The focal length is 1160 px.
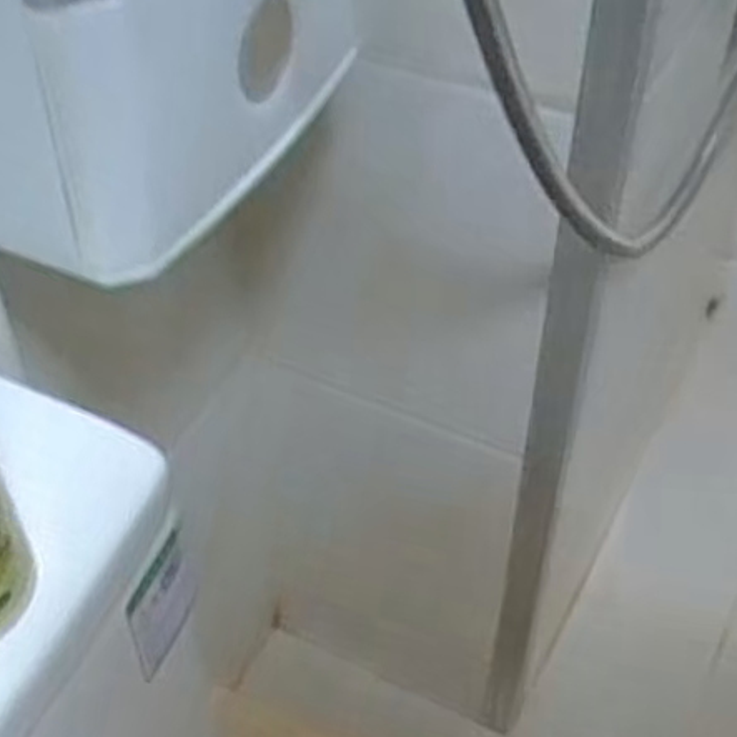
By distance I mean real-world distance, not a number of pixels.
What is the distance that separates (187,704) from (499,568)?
0.396 metres

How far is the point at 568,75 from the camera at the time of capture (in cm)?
115.8

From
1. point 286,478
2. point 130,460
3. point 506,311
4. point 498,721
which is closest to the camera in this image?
point 130,460

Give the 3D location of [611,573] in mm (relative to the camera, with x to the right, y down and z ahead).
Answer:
(359, 304, 1737)

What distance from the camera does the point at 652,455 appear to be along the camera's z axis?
5.613ft

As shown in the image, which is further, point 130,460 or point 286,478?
point 286,478

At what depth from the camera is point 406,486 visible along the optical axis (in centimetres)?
101.5

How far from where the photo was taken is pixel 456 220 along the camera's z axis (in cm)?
79.4

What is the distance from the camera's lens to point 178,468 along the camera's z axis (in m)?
1.042

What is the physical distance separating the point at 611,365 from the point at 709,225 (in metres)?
0.248

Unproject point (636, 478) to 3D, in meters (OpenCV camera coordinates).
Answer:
(0.391, 0.161, 1.719)

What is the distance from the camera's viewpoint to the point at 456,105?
0.720 m

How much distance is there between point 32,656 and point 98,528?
0.200 ft

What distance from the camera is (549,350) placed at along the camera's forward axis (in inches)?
64.68

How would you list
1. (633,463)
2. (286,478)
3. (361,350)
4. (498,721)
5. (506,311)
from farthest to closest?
(633,463) → (498,721) → (286,478) → (361,350) → (506,311)

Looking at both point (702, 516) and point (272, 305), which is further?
point (702, 516)

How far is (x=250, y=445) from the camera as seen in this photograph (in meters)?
1.009

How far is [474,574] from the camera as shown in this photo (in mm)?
1080

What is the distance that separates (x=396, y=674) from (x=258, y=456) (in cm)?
33.6

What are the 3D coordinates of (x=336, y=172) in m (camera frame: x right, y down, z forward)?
(-0.022, -0.133, 0.786)

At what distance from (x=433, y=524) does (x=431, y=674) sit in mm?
244

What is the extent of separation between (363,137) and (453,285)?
0.133 metres
